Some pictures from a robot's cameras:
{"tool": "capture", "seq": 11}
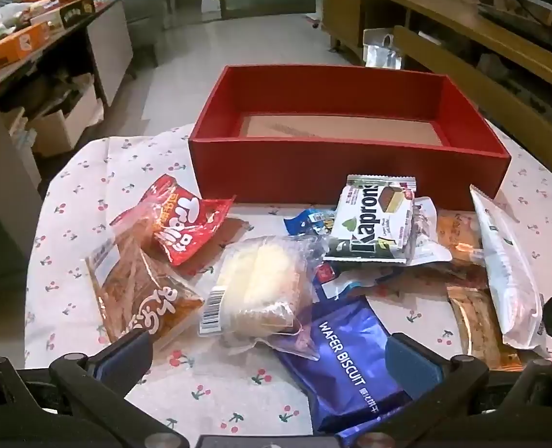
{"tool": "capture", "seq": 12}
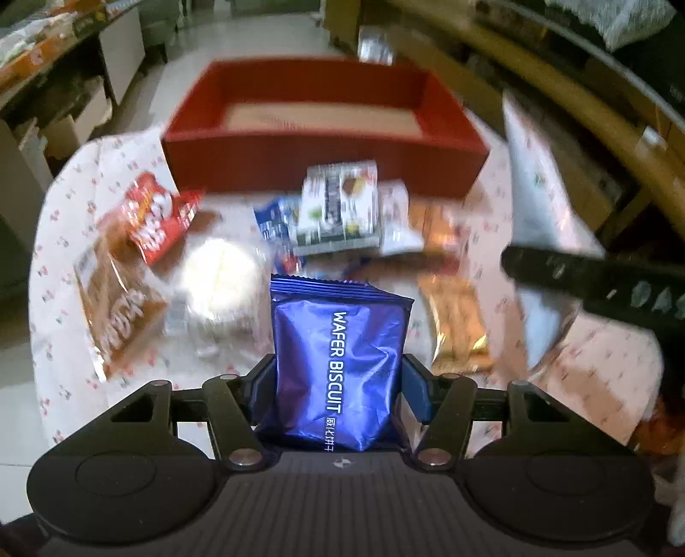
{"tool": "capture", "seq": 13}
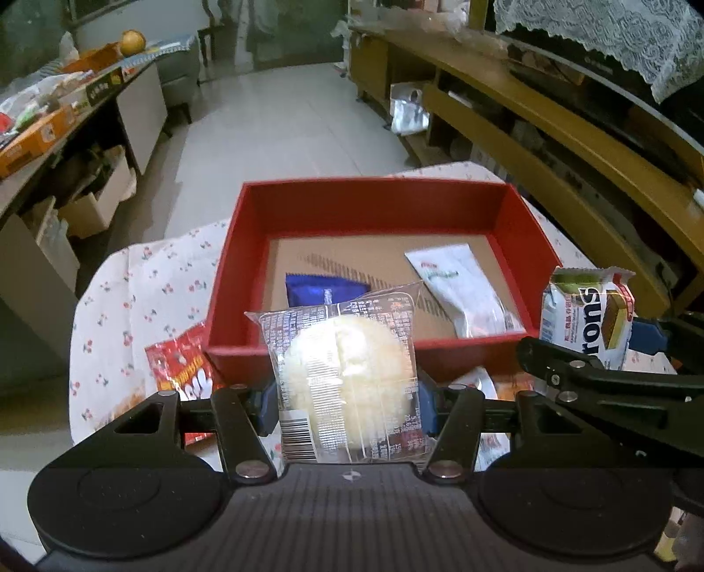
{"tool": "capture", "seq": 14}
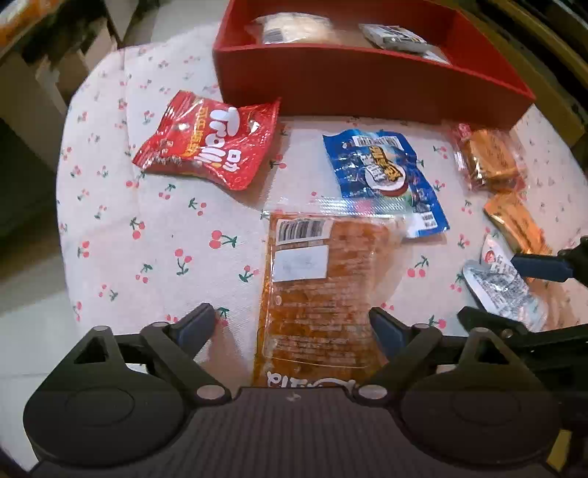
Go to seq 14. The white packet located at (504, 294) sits 15.3 cm from the camera.
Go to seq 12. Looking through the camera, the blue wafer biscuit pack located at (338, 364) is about 12.9 cm away.
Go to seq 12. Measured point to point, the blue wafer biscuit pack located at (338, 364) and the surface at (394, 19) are 125.9 cm apart.
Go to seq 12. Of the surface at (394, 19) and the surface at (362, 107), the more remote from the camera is the surface at (394, 19).
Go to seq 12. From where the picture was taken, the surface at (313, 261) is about 23.4 cm away.
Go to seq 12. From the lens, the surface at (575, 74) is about 36.2 cm away.
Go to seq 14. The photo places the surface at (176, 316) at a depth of 15.3 cm.
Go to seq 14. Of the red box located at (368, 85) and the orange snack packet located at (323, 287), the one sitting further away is the red box.
